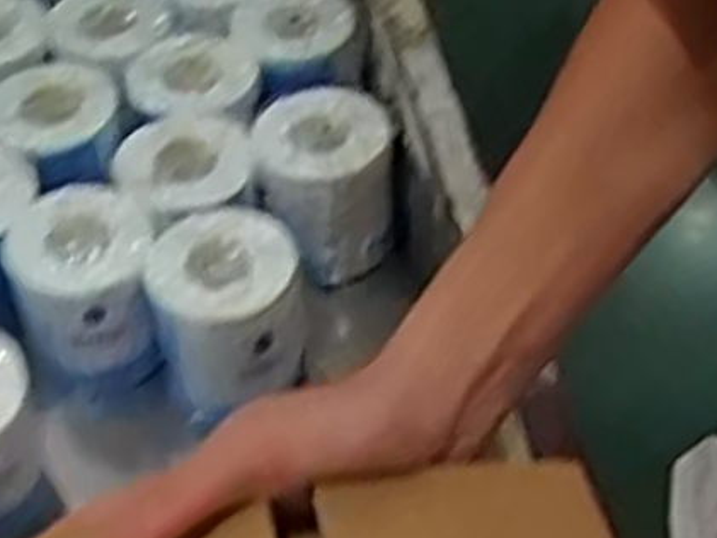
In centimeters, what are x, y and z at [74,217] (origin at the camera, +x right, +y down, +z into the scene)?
(-18.3, -3.3, 83.8)

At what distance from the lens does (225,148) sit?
881 millimetres

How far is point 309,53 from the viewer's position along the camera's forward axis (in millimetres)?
946

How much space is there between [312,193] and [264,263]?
0.08 m

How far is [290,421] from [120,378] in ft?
1.48

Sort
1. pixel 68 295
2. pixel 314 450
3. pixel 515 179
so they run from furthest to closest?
pixel 68 295 → pixel 515 179 → pixel 314 450

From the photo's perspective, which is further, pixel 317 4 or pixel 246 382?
pixel 317 4

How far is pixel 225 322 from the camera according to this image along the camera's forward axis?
2.612ft

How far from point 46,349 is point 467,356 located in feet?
1.51

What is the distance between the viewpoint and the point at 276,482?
418mm

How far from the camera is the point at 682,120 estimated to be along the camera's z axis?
0.49m

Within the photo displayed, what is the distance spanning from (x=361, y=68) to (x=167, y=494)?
0.59m

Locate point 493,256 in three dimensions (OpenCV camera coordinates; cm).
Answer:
(4.8, -0.5, 46.6)

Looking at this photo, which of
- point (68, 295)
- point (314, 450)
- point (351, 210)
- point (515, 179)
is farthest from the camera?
point (351, 210)

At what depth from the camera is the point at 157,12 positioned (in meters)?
0.98

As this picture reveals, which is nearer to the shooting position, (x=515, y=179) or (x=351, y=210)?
(x=515, y=179)

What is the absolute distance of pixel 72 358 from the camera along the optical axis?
0.85 meters

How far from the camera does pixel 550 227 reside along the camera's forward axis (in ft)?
1.54

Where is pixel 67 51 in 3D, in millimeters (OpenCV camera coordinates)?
(-211, -157, 945)

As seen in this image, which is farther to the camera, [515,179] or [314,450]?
[515,179]

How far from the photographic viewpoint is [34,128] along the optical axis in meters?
0.89

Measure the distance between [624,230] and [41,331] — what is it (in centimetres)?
45.7

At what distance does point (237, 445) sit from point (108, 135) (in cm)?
51.1
